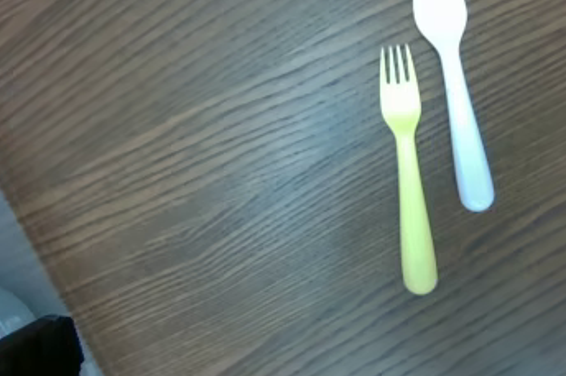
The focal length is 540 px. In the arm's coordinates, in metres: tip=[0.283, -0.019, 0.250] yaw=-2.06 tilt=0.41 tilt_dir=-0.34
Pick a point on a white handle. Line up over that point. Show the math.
White handle: at (469, 153)
Going straight down, the gripper lands at: (351, 197)
Gap right in the image ≈ 0.075 m
Gap up in the image ≈ 0.030 m
Image right, in the arm's axes = (cos(yaw), sin(yaw)) = (cos(-2.06), sin(-2.06)) = (-0.470, -0.883)
Image up, in the arm's axes = (-sin(yaw), cos(yaw)) = (0.883, -0.470)
Move = gap right × image right + gap up × image up = 0.075 × (-0.470, -0.883) + 0.030 × (0.883, -0.470) = (-0.009, -0.080) m
New position = tip + move = (0.283, -0.019) + (-0.009, -0.080) = (0.274, -0.099) m
Distance to move = √((-0.009)² + (-0.080)²) = 0.081 m
Lined up before the move (within 0.02 m)? 0.081 ≥ 0.02, so no
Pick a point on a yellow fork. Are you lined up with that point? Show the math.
Yellow fork: at (400, 94)
Going straight down, the gripper lands at: (351, 197)
Gap right in the image ≈ 0.031 m
Gap up in the image ≈ 0.067 m
Image right, in the arm's axes = (cos(yaw), sin(yaw)) = (cos(-2.06), sin(-2.06)) = (-0.470, -0.883)
Image up, in the arm's axes = (-sin(yaw), cos(yaw)) = (0.883, -0.470)
Move = gap right × image right + gap up × image up = 0.031 × (-0.470, -0.883) + 0.067 × (0.883, -0.470) = (0.045, -0.059) m
New position = tip + move = (0.283, -0.019) + (0.045, -0.059) = (0.328, -0.078) m
Distance to move = √(0.045² + (-0.059)²) = 0.074 m
Lined up (within 0.02 m)? 0.074 ≥ 0.02, so no
